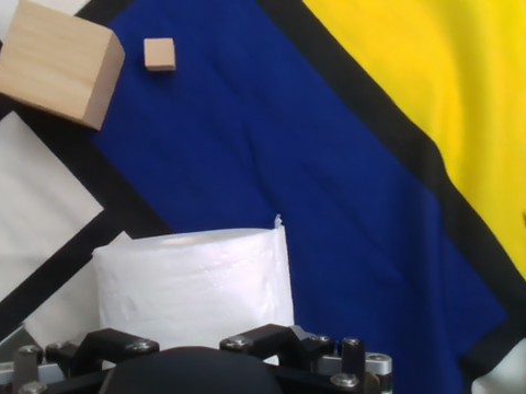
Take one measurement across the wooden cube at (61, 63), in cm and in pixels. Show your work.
Real span ≈ 7.5 cm
Opposite edges: (3, 42), (115, 83)
Span in pixels = √((115 - 3)² + (83 - 42)²) = 119 px
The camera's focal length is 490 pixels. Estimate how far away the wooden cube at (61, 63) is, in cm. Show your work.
Distance = focal length · real span / span in pixels = 490 · 7.5 / 119 = 30.9 cm
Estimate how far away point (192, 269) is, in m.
0.21
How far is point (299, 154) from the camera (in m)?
0.36
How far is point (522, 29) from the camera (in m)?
0.37
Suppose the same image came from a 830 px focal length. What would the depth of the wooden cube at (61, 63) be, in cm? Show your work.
Distance = focal length · real span / span in pixels = 830 · 7.5 / 119 = 52.3 cm
